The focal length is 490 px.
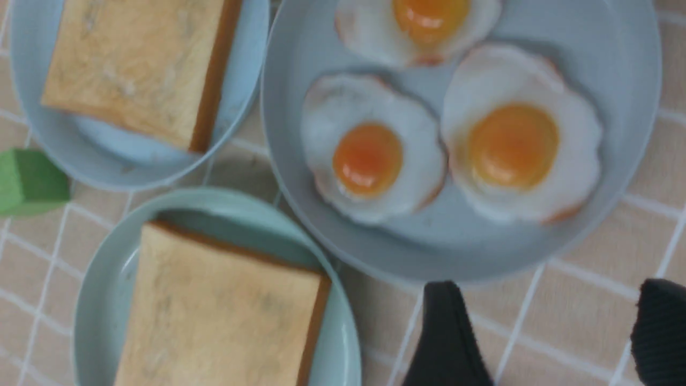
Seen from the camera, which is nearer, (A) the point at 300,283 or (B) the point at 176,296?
(A) the point at 300,283

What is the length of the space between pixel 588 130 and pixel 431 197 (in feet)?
0.26

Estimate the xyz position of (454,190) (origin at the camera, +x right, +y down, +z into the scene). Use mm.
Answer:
(51, -6, 247)

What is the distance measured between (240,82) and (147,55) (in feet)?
0.19

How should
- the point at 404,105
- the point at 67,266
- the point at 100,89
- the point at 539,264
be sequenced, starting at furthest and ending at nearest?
1. the point at 67,266
2. the point at 100,89
3. the point at 404,105
4. the point at 539,264

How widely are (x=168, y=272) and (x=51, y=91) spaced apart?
0.459ft

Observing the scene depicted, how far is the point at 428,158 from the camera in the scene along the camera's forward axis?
0.25 m

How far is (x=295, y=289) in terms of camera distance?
0.839 ft

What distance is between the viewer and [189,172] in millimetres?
297

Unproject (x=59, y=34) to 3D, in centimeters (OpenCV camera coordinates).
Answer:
(-18.4, -10.5, 30.5)

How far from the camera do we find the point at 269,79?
10.28 inches

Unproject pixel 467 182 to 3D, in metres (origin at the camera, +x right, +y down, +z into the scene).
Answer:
(0.057, -0.010, 0.242)

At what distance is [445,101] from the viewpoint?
0.808 ft

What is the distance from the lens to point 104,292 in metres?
0.31

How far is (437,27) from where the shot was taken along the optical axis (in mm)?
239

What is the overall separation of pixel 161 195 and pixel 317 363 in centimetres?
14.1

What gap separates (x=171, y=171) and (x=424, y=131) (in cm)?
15.1

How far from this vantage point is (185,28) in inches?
10.89

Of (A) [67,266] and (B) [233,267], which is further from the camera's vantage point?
(A) [67,266]

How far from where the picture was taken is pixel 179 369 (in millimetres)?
279

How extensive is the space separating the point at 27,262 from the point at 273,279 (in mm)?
200

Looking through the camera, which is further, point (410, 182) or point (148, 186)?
point (148, 186)

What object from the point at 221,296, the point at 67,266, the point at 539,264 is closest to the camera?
the point at 539,264
